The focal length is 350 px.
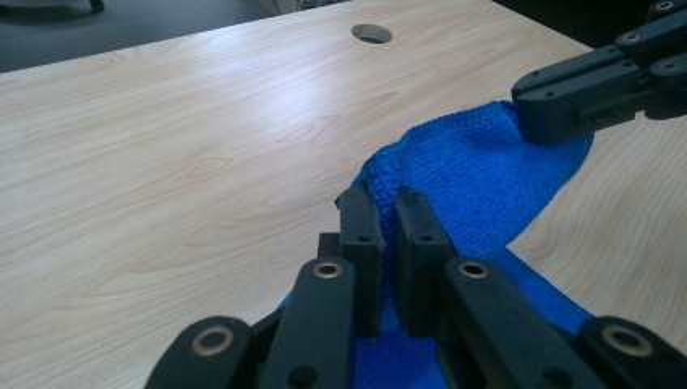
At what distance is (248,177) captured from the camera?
24.6 centimetres

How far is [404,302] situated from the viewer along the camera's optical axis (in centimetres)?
8.1

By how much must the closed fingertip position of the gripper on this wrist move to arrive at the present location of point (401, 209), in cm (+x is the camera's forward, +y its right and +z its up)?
(-2.5, 0.5, 0.4)

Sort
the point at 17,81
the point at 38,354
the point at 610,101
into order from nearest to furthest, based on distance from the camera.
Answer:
the point at 610,101 < the point at 38,354 < the point at 17,81

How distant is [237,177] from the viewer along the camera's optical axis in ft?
0.804

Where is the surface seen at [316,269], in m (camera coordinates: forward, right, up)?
(0.069, -0.005, -0.015)

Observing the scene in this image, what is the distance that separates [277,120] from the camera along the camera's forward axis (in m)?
0.289

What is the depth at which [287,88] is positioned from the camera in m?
0.321

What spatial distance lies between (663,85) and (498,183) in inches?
2.67

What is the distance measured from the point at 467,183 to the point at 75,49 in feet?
5.504

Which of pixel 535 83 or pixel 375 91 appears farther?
pixel 375 91

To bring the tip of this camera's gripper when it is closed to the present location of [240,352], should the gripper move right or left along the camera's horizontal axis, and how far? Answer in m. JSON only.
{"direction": "left", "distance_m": 0.026}

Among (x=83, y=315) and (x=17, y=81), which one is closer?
(x=83, y=315)

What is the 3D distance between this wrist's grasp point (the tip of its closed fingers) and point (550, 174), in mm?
80

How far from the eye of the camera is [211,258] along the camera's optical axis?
0.668ft

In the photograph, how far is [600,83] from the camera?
12.6 cm

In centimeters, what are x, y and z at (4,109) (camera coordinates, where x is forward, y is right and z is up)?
(26.1, -25.4, 6.4)

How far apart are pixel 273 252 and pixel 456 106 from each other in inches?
8.93

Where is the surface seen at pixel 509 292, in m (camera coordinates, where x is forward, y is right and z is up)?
(0.060, 0.028, -0.017)

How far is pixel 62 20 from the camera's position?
1421 mm

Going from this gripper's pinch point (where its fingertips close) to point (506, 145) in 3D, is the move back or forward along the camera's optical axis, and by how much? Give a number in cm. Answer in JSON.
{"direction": "forward", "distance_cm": 2.4}

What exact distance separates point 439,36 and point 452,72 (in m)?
0.082

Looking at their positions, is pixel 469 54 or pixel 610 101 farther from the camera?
pixel 469 54

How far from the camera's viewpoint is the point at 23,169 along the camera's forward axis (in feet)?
0.748

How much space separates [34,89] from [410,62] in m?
0.340

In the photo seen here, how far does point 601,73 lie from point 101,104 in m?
0.326

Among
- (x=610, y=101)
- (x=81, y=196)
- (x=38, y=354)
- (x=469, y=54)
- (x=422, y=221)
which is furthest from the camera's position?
(x=469, y=54)
